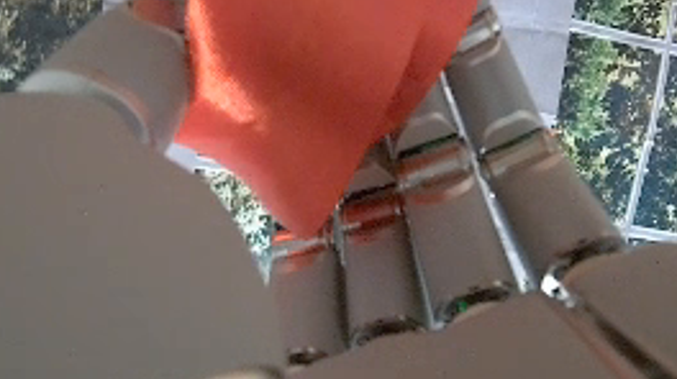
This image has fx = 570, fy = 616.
Question: Tell me which of point (x=383, y=44) and point (x=391, y=175) is more distant from the lens.
A) point (x=383, y=44)
B) point (x=391, y=175)
Answer: B)

Question: what is distance of point (x=255, y=8) to the camera
A) 0.022 m
B) 0.011 m
C) 0.091 m
D) 0.045 m
Answer: C)

Question: How much distance separates the camera from point (x=373, y=126)?
A) 0.102 m
B) 0.149 m
Answer: A)

Question: Am I right that point (x=362, y=306) is closer to the camera than point (x=378, y=6), or not?
A) Yes
B) No
Answer: B)

